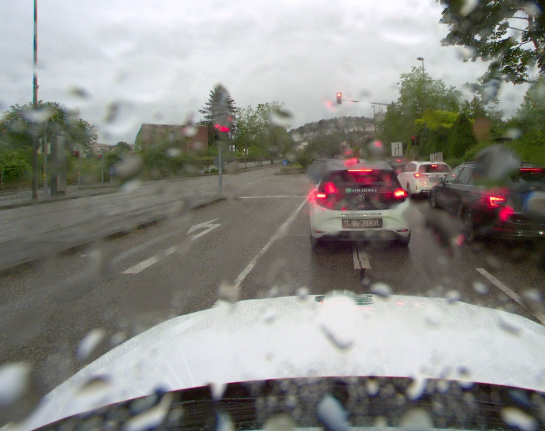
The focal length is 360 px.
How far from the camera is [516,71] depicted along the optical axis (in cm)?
1273

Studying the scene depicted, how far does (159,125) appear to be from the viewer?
78.8 metres

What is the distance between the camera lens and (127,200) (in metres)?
17.1

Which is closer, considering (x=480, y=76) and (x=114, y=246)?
(x=114, y=246)

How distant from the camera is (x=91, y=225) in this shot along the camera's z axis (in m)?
9.01

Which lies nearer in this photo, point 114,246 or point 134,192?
point 114,246

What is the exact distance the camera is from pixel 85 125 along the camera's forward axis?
76.6 meters

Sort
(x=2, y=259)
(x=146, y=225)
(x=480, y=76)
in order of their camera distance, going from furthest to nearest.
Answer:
(x=480, y=76)
(x=146, y=225)
(x=2, y=259)

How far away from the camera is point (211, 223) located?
31.4 feet

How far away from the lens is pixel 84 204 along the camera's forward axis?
52.1ft

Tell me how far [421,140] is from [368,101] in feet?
22.1

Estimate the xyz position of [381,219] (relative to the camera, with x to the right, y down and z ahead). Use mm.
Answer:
(1802, 65, 5673)

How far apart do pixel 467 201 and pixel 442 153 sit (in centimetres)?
2175

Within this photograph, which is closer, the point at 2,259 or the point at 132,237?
the point at 2,259

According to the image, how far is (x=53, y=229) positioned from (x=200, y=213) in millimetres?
3451

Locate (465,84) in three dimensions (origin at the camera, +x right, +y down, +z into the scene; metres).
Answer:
(8.31, -5.48, 13.55)

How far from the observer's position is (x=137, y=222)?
9.30m

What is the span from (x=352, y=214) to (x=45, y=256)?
4.82 m

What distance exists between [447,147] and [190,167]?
30783 millimetres

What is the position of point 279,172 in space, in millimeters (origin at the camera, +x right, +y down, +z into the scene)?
(870, -4153, 35123)

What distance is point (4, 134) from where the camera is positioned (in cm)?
7552

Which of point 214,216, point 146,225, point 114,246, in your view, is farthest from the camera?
point 214,216

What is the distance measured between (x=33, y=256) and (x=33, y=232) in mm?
3553
